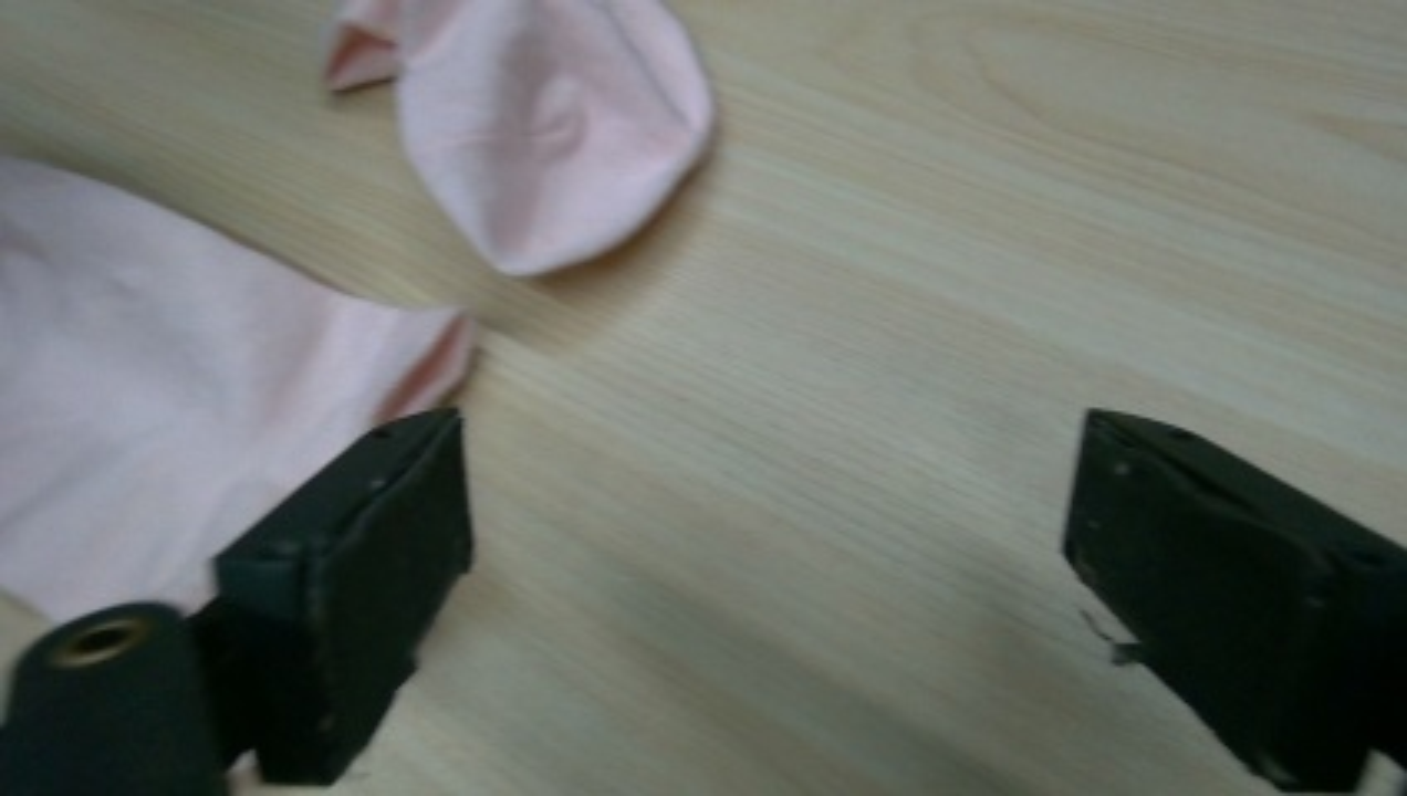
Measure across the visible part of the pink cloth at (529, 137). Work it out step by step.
Actual span ≈ 6.3 cm
Opposite edges: (403, 137), (708, 137)
Apparent span = 708 - 403 = 305 px
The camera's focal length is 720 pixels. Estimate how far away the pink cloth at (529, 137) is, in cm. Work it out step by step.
Distance = focal length × actual span / apparent span = 720 × 6.3 / 305 = 14.9 cm
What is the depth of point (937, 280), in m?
0.140
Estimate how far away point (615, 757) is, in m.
0.113
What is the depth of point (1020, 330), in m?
0.133
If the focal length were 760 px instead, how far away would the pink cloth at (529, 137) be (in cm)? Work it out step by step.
Distance = focal length × actual span / apparent span = 760 × 6.3 / 305 = 15.7 cm
